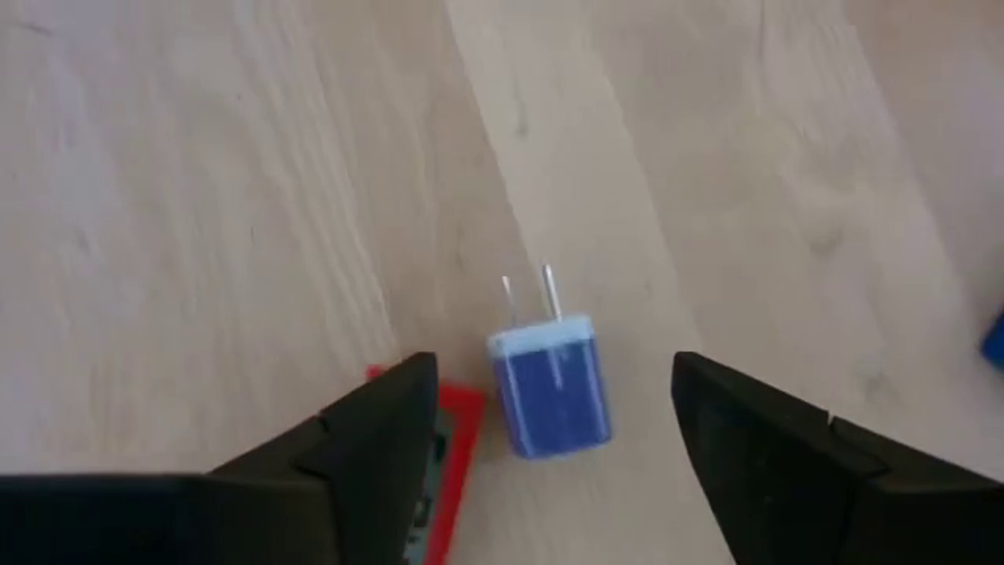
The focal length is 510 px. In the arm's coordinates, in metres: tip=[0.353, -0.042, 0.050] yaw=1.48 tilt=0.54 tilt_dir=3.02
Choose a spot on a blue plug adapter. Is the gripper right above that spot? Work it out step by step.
Blue plug adapter: at (548, 390)
Spot straight below the gripper: (543, 370)
Error right in the picture ~ 0.002 m
Error up in the picture ~ -0.006 m
Picture right, in the arm's axes = (cos(yaw), sin(yaw)) = (cos(1.48), sin(1.48)) = (0.091, 0.996)
Picture up, in the arm's axes = (-sin(yaw), cos(yaw)) = (-0.996, 0.091)
Move = error right * picture right + error up * picture up = 0.002 * (0.091, 0.996) + (-0.006) * (-0.996, 0.091) = (0.006, 0.001) m
Target = tip + move = (0.353, -0.042) + (0.006, 0.001) = (0.359, -0.041) m
Distance to move = sqrt(0.006**2 + 0.001**2) = 0.006 m
Lined up (within 0.02 m)? 0.006 < 0.02, so yes
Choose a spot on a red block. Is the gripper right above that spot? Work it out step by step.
Red block: at (443, 470)
Spot straight below the gripper: (543, 370)
Error right in the picture ~ -0.028 m
Error up in the picture ~ -0.029 m
Picture right, in the arm's axes = (cos(yaw), sin(yaw)) = (cos(1.48), sin(1.48)) = (0.091, 0.996)
Picture up, in the arm's axes = (-sin(yaw), cos(yaw)) = (-0.996, 0.091)
Move = error right * picture right + error up * picture up = -0.028 * (0.091, 0.996) + (-0.029) * (-0.996, 0.091) = (0.026, -0.031) m
Target = tip + move = (0.353, -0.042) + (0.026, -0.031) = (0.379, -0.073) m
Distance to move = sqrt(0.026**2 + (-0.031)**2) = 0.040 m
Lined up (within 0.02 m)? 0.040 >= 0.02, so no
